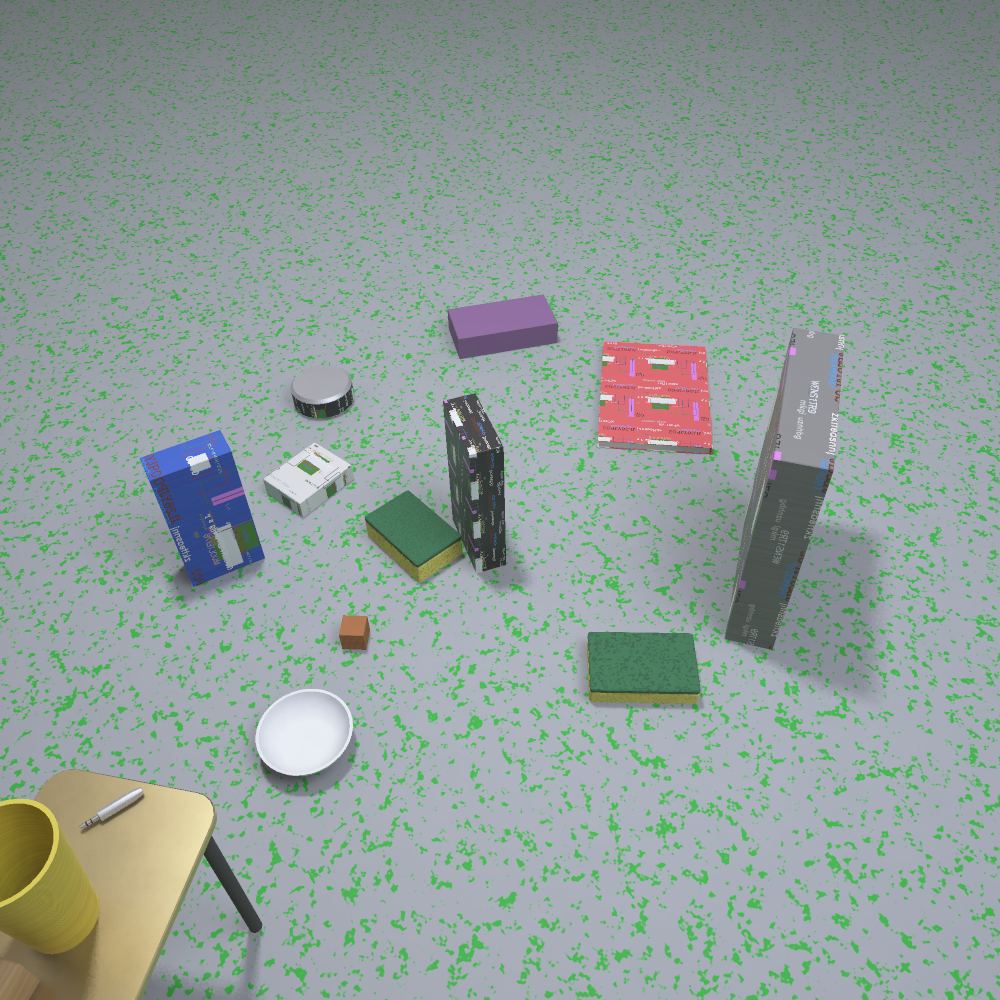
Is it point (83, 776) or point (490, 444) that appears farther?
point (490, 444)

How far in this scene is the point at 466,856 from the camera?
0.847m

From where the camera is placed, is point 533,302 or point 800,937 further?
point 533,302

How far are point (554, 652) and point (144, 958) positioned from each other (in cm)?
51.6

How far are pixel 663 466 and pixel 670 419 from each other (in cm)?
8.1

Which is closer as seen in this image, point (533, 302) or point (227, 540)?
point (227, 540)

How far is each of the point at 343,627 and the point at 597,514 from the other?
0.347 metres

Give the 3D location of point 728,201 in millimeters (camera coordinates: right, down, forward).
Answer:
(416, -544, 1670)

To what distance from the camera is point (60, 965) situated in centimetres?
59.1

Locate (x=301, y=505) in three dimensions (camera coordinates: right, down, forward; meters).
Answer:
(-0.245, 0.007, 1.131)

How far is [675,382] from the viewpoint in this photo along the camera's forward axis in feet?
4.251

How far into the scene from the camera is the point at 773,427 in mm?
918

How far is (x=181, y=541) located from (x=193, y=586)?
0.076 metres

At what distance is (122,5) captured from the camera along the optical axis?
2.451 m

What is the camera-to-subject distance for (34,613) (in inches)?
41.36

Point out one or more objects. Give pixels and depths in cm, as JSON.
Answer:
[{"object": "bowl", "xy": [304, 732], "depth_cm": 93.4}]

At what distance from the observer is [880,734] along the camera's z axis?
3.035ft

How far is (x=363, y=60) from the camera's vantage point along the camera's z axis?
7.084ft
